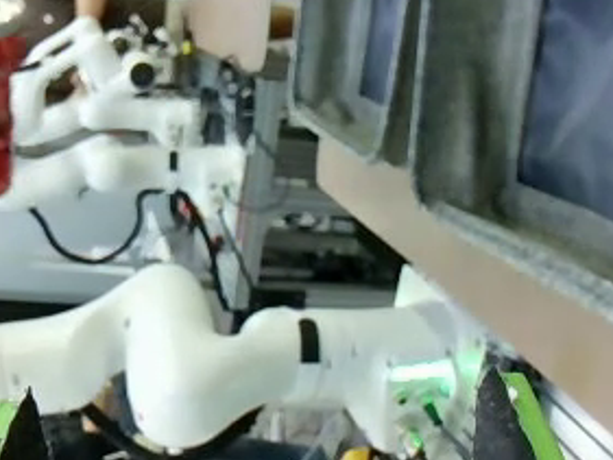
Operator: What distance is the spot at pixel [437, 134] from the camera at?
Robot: about 603 mm
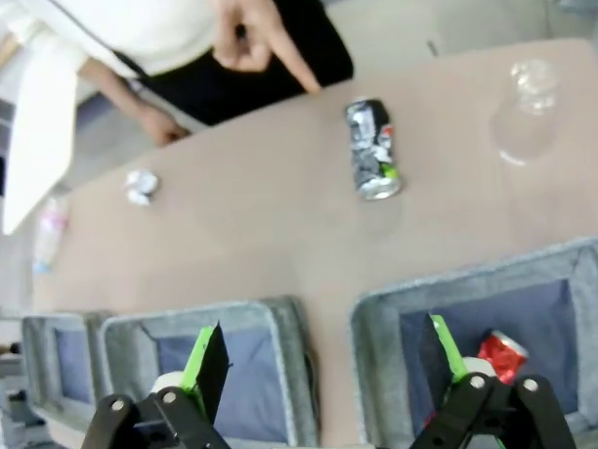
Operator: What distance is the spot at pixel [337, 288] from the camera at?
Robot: about 422 mm
